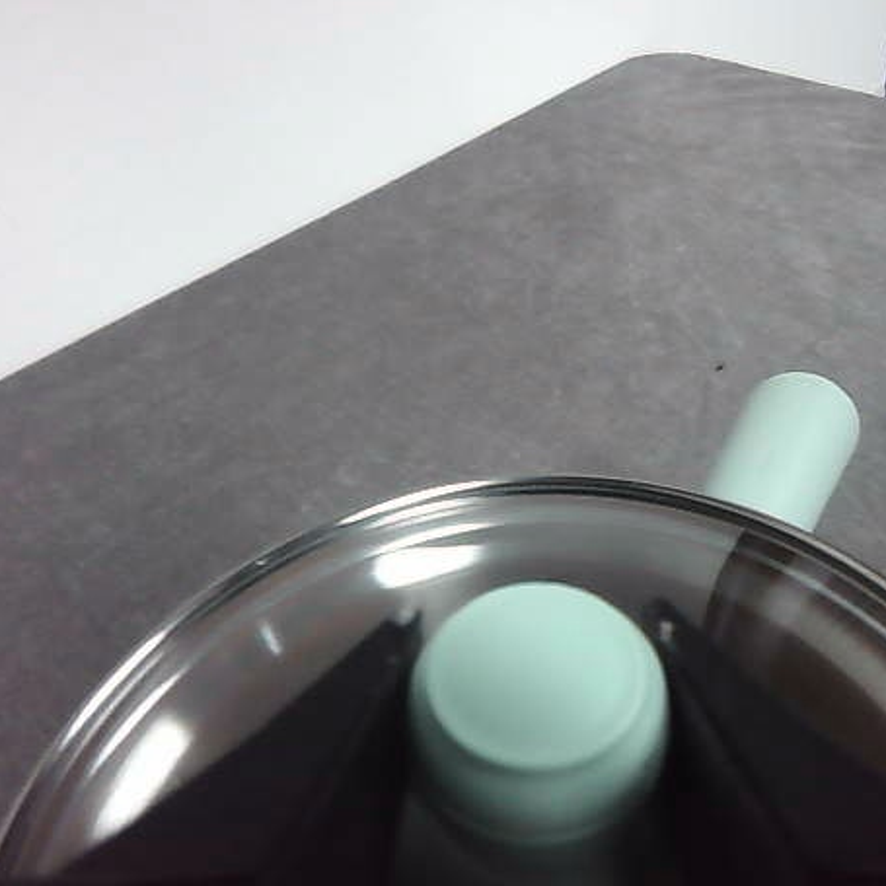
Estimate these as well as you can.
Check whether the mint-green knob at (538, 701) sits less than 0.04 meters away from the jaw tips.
Yes
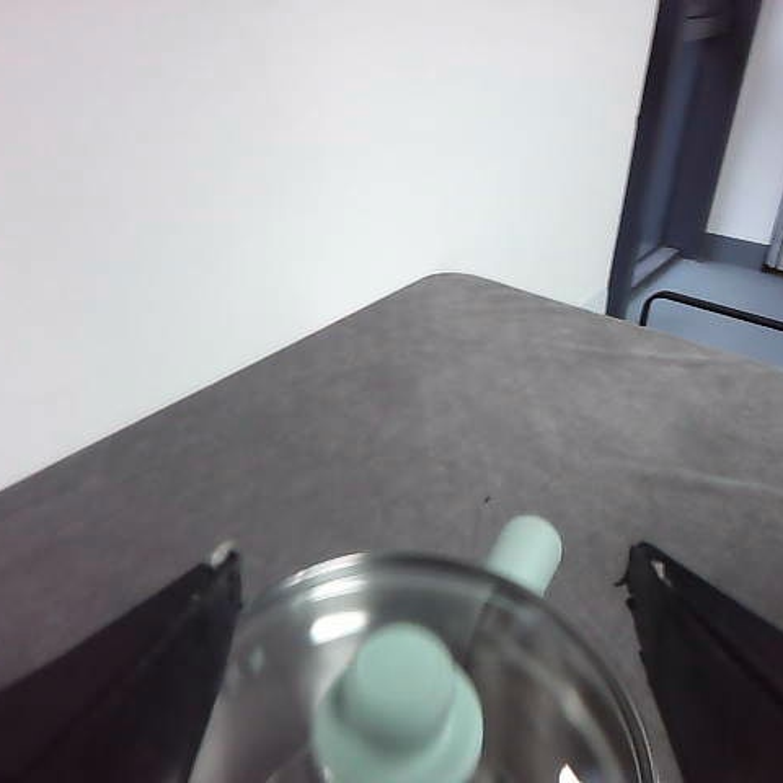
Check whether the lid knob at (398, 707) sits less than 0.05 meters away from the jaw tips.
No
